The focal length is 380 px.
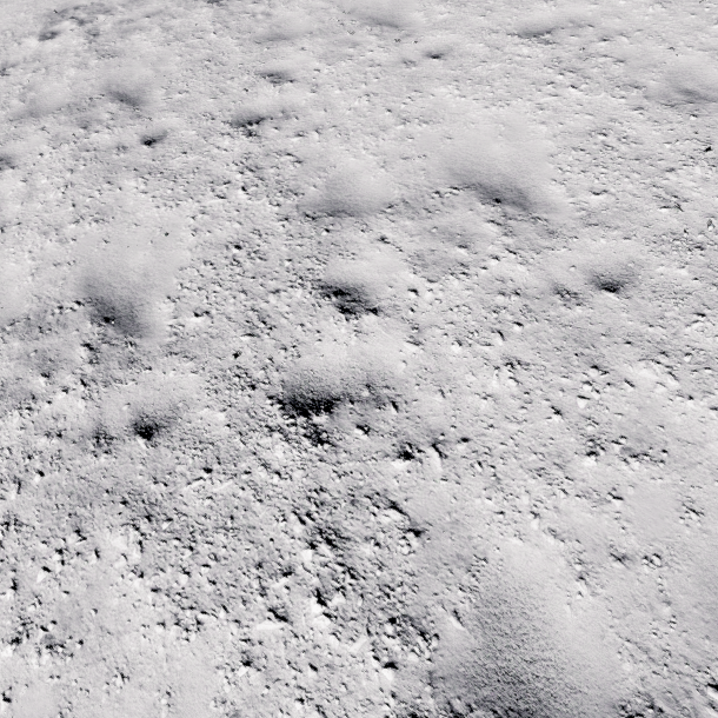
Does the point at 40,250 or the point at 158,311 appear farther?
the point at 40,250

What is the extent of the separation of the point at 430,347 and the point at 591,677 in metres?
2.27

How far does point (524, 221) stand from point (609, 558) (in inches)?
114

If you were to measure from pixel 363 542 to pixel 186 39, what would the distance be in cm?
825

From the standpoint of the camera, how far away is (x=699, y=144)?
3794mm

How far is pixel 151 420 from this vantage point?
3.20 meters

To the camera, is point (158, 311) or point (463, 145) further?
point (463, 145)

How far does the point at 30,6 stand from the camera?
849 centimetres

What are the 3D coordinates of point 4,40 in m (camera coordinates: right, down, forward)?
(-7.27, -6.53, 7.67)

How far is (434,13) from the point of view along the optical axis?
564 cm

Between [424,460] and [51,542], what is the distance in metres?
2.83

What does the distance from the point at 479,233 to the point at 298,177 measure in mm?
2218

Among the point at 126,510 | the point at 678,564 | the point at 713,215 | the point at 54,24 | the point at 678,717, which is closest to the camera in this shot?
the point at 678,717

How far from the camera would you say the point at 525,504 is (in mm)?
2571

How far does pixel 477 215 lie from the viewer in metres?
3.77

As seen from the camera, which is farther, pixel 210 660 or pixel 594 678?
pixel 210 660

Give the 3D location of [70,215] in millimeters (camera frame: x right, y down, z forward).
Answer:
(-3530, -1752, 4608)

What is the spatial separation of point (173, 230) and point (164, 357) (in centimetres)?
165

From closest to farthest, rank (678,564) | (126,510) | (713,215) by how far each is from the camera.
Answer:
(678,564)
(126,510)
(713,215)

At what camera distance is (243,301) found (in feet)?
12.0

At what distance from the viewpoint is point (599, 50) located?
467cm

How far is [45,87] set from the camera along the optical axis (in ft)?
20.7

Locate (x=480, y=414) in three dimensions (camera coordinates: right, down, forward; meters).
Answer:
(0.93, 0.42, 2.88)
